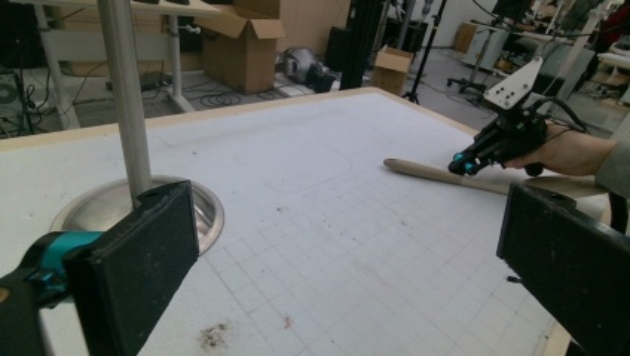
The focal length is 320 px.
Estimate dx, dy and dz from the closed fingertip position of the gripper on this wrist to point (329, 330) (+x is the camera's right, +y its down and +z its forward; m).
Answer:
(0.001, 0.112, 0.138)

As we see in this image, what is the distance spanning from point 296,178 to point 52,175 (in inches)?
10.68

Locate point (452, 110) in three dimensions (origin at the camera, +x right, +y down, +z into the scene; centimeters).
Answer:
(127.6, -62.9, 299.3)

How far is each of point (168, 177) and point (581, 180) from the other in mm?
589

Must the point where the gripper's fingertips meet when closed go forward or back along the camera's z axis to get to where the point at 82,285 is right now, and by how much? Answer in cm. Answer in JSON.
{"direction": "back", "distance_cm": 6.1}

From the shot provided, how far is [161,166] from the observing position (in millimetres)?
394

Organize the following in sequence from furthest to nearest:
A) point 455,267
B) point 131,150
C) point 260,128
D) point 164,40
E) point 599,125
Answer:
point 599,125, point 164,40, point 260,128, point 455,267, point 131,150

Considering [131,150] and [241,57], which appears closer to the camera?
[131,150]

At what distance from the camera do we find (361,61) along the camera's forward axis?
1.76 metres

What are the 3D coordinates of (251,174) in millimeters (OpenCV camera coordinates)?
(-81, -5, 415)

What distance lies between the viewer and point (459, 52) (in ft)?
14.01

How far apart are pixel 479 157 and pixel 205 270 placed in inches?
15.81

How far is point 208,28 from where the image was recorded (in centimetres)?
229.3

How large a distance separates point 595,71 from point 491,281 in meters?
4.28

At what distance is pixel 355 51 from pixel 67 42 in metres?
1.47

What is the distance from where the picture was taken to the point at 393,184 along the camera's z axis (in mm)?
455

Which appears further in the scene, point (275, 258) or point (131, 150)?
point (275, 258)

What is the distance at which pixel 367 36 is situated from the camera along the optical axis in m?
1.68

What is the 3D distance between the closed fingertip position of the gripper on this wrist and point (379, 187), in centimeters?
33.6

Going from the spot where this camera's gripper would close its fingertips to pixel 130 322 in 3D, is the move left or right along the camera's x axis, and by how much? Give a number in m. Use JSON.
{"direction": "left", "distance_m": 0.043}

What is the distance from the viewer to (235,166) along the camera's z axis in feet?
1.38

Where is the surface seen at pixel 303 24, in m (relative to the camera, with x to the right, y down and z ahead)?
(-0.109, -1.472, 3.078)

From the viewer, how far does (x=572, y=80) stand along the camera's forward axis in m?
3.14

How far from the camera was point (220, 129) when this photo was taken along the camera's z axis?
503mm

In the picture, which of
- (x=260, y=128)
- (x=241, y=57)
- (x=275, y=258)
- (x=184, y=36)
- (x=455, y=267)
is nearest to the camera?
(x=275, y=258)

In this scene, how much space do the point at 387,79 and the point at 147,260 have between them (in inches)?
117.55

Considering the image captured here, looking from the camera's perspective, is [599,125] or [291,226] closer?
[291,226]
